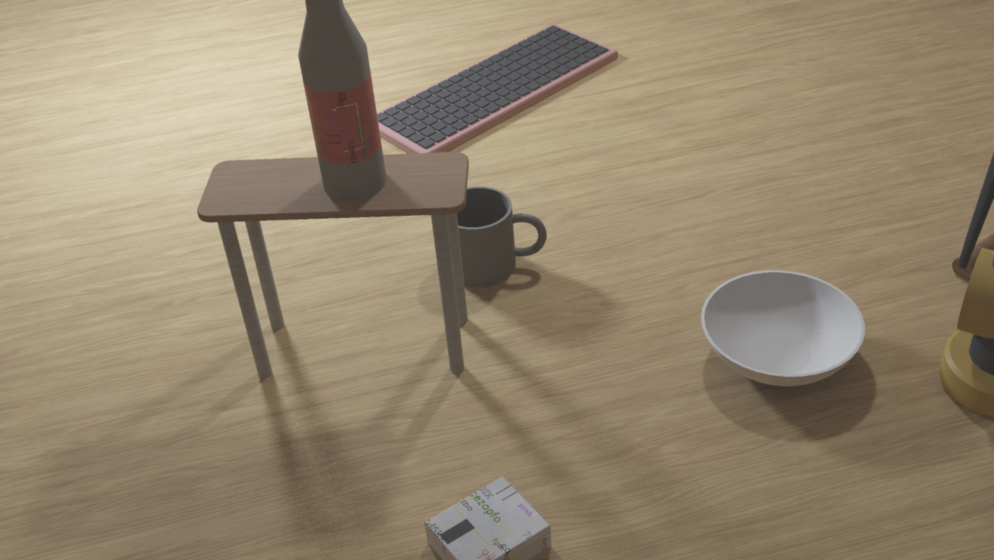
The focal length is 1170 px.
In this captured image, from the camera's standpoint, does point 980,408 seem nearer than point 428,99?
Yes

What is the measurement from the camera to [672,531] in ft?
3.37

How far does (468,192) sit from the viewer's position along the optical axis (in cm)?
131.0

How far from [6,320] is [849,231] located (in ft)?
3.13

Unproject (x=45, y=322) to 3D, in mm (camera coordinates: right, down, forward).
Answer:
(-502, 47, 1303)

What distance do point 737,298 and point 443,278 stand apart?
31.7cm

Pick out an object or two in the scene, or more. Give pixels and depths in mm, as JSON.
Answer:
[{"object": "bowl", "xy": [782, 327], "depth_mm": 1212}, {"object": "mug", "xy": [492, 241], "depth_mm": 1264}]

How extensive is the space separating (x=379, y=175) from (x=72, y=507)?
42.1cm

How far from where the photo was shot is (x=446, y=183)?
109.2cm

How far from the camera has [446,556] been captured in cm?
100.4

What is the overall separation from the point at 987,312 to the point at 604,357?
0.37 meters

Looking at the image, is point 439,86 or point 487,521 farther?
point 439,86

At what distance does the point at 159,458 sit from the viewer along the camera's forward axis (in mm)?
1132

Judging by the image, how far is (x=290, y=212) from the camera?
3.518 feet

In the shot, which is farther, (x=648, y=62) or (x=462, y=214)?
(x=648, y=62)

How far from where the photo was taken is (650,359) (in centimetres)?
119.4

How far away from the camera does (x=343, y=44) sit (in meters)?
0.99

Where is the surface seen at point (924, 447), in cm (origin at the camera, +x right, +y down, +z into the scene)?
(39.4, 15.4, 108.1)
